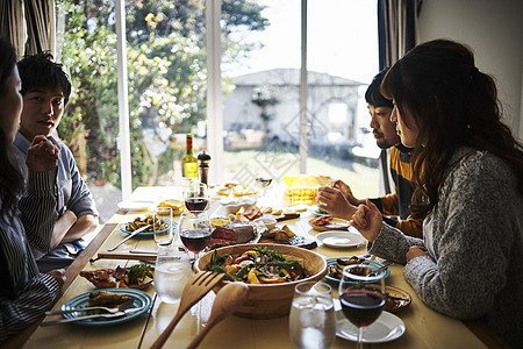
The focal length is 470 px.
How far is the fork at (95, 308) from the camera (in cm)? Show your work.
Edges: (45, 314), (134, 300)
Real size ≈ 20.2 cm
Apparent size = √((134 - 45)² + (314 - 300)²) = 90 px
Distance = focal length · real size / apparent size = 470 · 20.2 / 90 = 105.5 cm
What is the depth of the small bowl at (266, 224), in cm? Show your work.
Edges: (254, 220), (276, 223)
Real size ≈ 8.8 cm
Apparent size = √((276 - 254)² + (223 - 220)²) = 22 px
Distance = focal length · real size / apparent size = 470 · 8.8 / 22 = 188.0 cm
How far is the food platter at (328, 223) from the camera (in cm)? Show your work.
Edges: (309, 224), (348, 223)
Real size ≈ 16.1 cm
Apparent size = √((348 - 309)² + (224 - 223)²) = 39 px
Distance = focal length · real size / apparent size = 470 · 16.1 / 39 = 194.0 cm
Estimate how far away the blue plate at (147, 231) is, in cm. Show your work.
Edges: (119, 229), (177, 228)
Real size ≈ 22.9 cm
Apparent size = √((177 - 119)² + (229 - 228)²) = 58 px
Distance = focal length · real size / apparent size = 470 · 22.9 / 58 = 185.6 cm
